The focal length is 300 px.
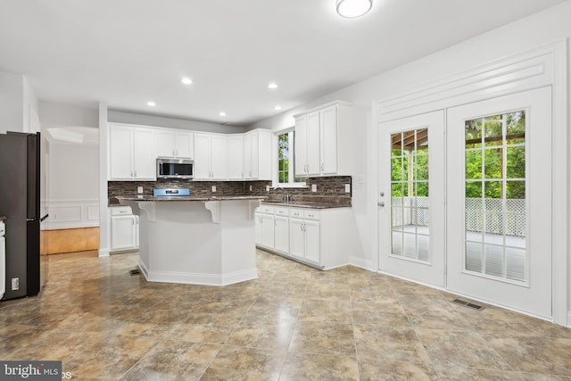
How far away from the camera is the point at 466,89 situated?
3.11m

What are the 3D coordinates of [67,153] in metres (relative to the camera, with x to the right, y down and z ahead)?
(-6.05, -1.01, 8.32)

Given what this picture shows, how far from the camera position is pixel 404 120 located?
372 cm

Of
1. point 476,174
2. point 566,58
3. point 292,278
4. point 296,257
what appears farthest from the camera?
point 296,257

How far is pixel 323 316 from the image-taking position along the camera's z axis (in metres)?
2.69

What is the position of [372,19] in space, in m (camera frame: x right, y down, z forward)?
(0.79, -1.55, 2.71)

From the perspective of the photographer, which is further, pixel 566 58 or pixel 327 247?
pixel 327 247

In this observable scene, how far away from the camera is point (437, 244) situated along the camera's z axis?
11.2 feet

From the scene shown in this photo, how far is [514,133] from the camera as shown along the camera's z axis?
9.18ft

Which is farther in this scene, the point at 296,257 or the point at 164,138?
the point at 164,138

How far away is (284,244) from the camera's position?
16.0 feet

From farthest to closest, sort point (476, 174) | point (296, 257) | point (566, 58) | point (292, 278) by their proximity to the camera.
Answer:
point (296, 257) → point (292, 278) → point (476, 174) → point (566, 58)

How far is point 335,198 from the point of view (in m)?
4.82

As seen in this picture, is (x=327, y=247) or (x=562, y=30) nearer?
(x=562, y=30)

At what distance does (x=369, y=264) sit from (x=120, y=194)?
4791mm

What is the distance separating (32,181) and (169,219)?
144 centimetres

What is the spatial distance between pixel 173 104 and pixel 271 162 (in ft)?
7.15

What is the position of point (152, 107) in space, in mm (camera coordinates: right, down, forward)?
(-2475, -1540, 5570)

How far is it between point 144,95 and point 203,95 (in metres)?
0.97

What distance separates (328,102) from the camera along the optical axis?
4906mm

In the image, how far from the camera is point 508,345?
217cm

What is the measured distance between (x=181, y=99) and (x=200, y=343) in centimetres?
408

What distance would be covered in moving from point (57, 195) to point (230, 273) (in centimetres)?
715
